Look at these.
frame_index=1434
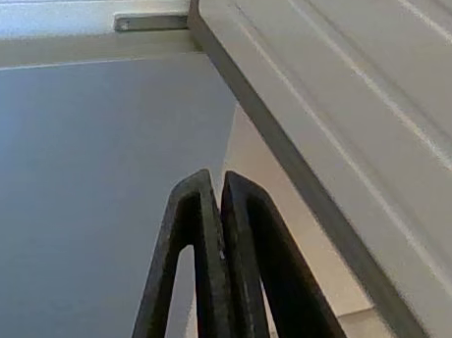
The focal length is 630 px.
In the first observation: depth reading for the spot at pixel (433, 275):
37.8 cm
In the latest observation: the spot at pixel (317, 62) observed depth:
47.4 cm
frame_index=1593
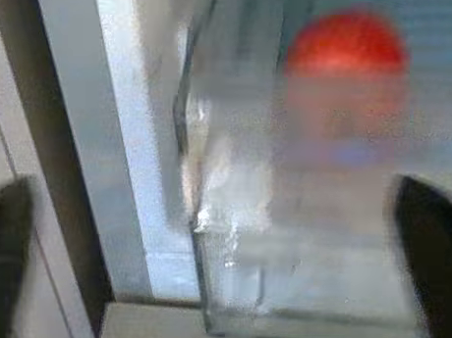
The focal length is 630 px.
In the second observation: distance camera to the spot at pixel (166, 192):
34.9 cm
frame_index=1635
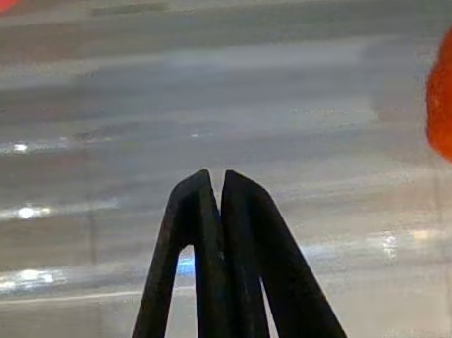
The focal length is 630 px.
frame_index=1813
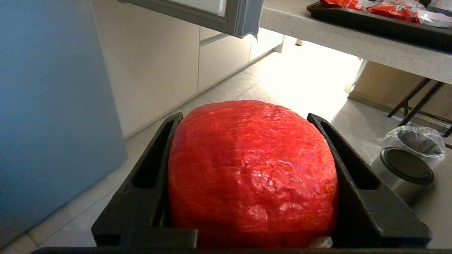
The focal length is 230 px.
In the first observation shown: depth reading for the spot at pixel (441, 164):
37.2 cm
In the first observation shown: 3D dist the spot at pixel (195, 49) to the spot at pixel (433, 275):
37.7 cm
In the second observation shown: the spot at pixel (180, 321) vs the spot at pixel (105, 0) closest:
The spot at pixel (105, 0)
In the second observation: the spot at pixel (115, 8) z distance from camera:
28.1 cm
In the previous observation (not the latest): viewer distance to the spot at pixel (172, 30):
31.6 cm
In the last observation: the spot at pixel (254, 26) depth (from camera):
43.9 cm
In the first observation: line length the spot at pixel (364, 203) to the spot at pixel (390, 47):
10.1 cm
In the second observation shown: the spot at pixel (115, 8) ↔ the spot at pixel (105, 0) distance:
0.5 cm
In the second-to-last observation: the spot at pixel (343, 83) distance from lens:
32.6 cm
